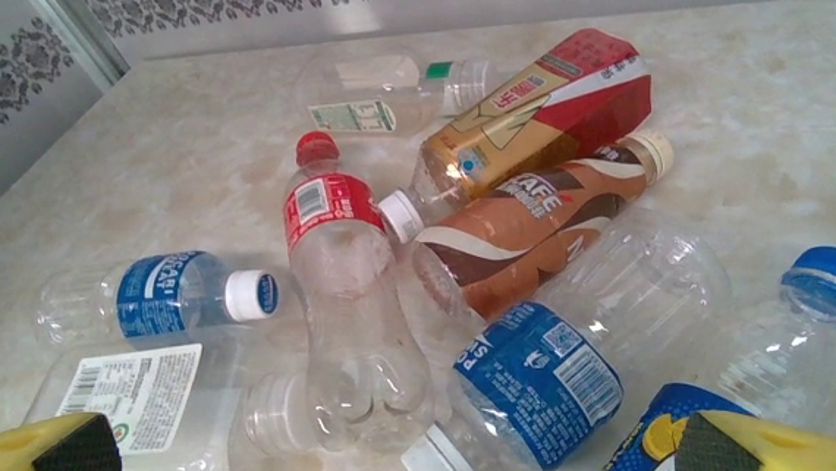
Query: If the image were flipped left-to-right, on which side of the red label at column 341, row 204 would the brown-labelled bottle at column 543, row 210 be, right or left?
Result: Left.
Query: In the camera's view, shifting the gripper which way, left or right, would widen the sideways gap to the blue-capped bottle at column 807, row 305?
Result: Left.
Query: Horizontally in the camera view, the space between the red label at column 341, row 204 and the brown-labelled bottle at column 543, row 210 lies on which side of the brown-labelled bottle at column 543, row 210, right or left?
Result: Left.
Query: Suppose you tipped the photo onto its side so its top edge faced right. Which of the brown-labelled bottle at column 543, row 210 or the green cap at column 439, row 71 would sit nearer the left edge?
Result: The brown-labelled bottle.
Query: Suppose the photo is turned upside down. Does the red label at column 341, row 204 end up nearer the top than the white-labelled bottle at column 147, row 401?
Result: No.
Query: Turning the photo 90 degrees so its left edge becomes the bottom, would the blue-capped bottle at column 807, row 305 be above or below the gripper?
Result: Above.
